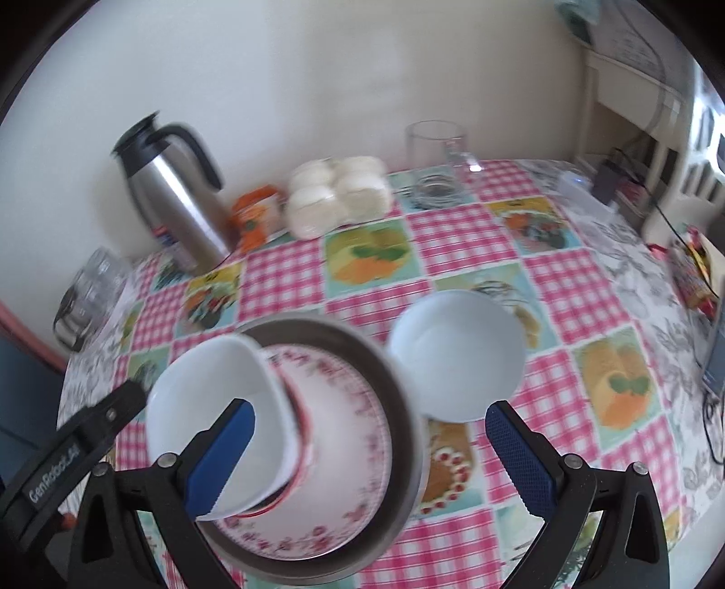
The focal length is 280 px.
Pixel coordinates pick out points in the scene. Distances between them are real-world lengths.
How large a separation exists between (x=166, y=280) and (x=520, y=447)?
57.6cm

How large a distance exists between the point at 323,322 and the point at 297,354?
36 millimetres

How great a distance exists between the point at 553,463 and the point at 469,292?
0.622 ft

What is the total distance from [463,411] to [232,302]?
12.66 inches

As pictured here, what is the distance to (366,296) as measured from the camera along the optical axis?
31.8cm

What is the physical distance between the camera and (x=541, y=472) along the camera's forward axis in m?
0.060

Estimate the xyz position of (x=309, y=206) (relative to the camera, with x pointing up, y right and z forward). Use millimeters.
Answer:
(146, -75, 336)

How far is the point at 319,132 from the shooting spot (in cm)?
40.6

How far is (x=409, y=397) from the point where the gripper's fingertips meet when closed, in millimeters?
70

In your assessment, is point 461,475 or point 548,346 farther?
point 548,346

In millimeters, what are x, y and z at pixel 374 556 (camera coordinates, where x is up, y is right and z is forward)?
(-158, 5, 135)

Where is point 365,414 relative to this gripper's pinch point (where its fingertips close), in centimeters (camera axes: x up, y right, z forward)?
(-3.6, -0.2, 7.6)

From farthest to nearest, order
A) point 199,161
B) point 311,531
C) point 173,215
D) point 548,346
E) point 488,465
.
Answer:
point 173,215 → point 199,161 → point 548,346 → point 488,465 → point 311,531

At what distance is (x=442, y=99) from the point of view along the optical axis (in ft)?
1.207

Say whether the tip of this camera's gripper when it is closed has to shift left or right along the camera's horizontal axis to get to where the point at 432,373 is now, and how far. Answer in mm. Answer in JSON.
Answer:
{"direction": "right", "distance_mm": 55}

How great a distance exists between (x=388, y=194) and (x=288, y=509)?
37.3 cm

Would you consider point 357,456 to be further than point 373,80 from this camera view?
No

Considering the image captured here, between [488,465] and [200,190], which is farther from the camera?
[200,190]

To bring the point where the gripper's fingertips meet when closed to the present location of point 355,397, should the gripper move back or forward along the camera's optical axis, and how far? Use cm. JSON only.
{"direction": "forward", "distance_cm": 8.4}

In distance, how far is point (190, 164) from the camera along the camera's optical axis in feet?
0.986

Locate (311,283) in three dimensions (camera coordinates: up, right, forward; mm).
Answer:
(45, -69, 342)

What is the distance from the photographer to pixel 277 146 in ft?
1.352

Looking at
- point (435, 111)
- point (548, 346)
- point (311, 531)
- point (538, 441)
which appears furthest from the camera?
point (435, 111)

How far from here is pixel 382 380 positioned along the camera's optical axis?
0.675ft

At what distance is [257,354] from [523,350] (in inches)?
7.69

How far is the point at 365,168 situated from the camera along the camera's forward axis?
34.8 centimetres

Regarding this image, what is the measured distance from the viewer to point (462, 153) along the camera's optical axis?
293 mm
